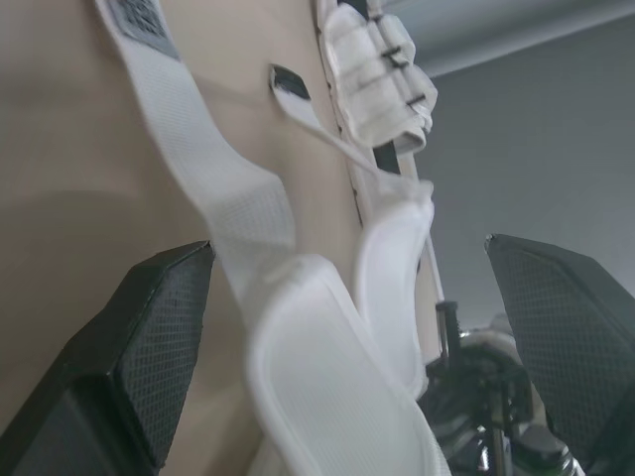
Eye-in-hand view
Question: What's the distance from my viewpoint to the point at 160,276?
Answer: About 2.8 in from the camera.

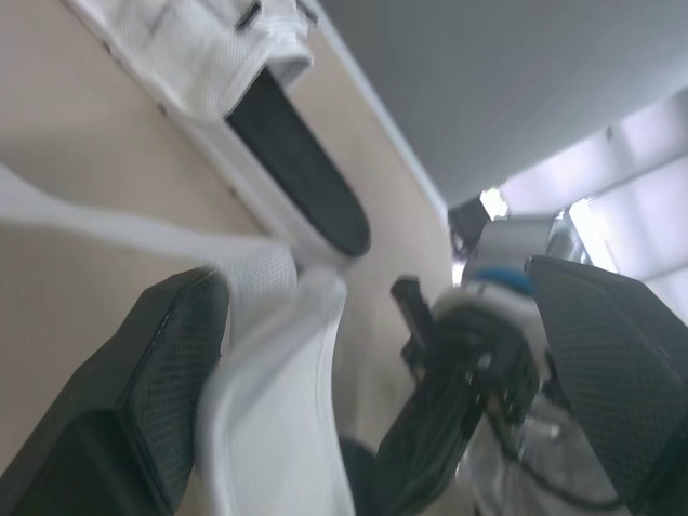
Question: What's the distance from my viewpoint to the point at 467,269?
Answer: About 9.7 in from the camera.

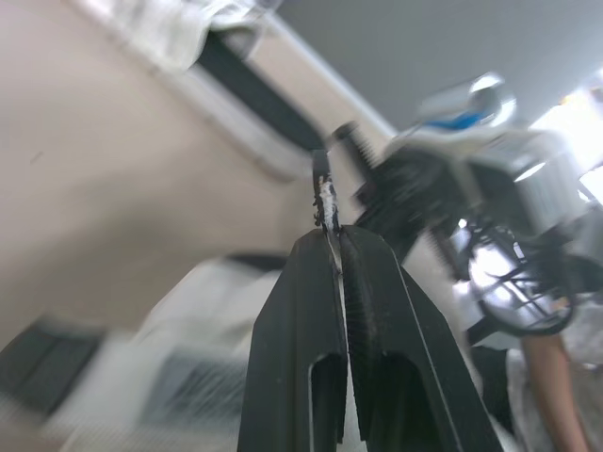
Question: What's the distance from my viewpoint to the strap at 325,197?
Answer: About 3.8 in from the camera.

